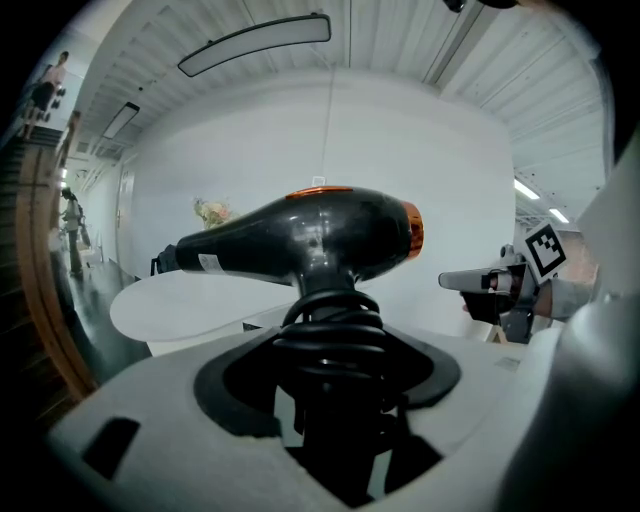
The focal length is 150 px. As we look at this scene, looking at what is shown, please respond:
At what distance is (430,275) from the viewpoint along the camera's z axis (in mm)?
1007

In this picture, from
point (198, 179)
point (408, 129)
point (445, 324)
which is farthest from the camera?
point (198, 179)

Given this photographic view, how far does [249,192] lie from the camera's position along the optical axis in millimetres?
1147

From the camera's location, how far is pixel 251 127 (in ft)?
3.481

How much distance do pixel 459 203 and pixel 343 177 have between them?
940mm

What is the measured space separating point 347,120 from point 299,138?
0.409 meters

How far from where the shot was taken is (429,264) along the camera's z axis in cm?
100.1

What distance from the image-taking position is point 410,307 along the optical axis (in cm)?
105.7

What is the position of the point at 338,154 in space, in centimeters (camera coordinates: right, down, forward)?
(12.3, -75.4, 100.7)

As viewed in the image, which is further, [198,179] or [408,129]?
[198,179]

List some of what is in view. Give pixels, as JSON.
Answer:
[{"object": "hair dryer", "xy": [310, 236]}]

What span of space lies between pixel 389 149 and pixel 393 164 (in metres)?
0.126

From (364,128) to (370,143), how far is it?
14.4 cm

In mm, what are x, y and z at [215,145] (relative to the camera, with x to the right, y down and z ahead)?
(-1072, -1103, 1132)

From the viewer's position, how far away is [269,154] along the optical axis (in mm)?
1078

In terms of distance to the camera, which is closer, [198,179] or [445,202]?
[445,202]

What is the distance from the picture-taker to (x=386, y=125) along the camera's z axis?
2.980ft

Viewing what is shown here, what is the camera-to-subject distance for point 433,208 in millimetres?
949
